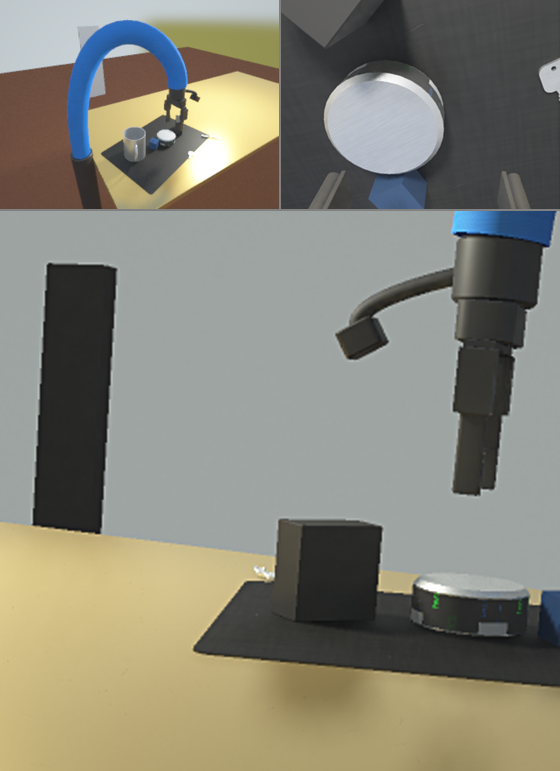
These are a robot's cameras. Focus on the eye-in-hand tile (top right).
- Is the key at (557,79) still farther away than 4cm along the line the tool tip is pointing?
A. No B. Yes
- B. Yes
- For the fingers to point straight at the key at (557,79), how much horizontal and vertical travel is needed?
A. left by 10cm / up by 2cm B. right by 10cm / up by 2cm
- B. right by 10cm / up by 2cm
